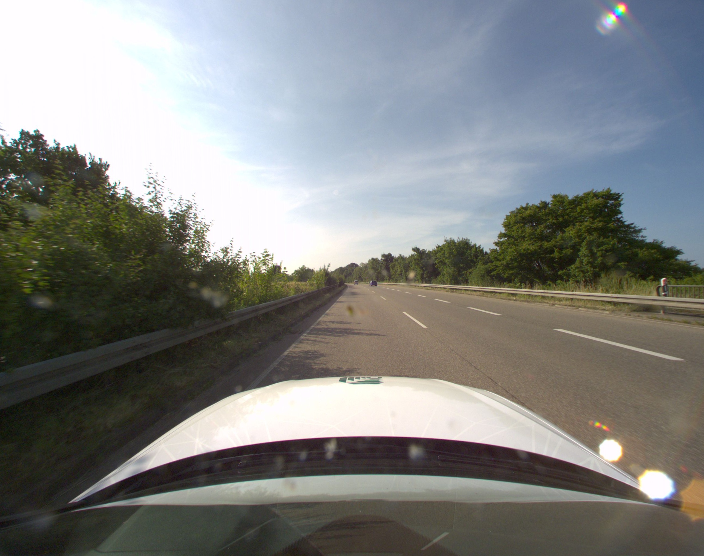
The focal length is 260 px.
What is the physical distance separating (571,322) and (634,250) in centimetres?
1848

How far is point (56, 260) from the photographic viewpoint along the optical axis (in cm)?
237

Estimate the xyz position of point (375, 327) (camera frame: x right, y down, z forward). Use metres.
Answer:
(0.62, 1.64, 8.58)

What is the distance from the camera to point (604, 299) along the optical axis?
11443mm

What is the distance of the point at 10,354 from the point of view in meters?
2.35

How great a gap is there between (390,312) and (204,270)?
363 inches

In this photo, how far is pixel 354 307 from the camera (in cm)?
1502

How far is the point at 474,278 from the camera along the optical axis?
102ft

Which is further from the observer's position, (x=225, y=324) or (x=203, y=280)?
(x=225, y=324)

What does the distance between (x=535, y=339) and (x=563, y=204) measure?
25.1 meters

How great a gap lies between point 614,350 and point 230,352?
307 inches

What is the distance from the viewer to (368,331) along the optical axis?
789 cm

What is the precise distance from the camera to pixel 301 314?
1117 centimetres

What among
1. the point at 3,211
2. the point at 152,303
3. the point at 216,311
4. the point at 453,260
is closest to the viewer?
the point at 152,303

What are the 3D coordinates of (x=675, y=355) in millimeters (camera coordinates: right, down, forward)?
(6140, 1497, 5075)

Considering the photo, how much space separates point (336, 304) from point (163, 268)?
551 inches

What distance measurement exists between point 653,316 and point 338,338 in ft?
35.7

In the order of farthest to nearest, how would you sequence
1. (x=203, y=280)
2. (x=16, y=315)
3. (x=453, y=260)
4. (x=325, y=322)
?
(x=453, y=260) > (x=325, y=322) > (x=203, y=280) > (x=16, y=315)

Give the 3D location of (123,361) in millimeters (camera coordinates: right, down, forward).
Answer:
(-2879, 1039, 3255)

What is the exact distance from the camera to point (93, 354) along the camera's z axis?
2.84 m

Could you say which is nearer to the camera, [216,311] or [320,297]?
[216,311]

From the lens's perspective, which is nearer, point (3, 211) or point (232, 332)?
point (232, 332)

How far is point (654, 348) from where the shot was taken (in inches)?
221
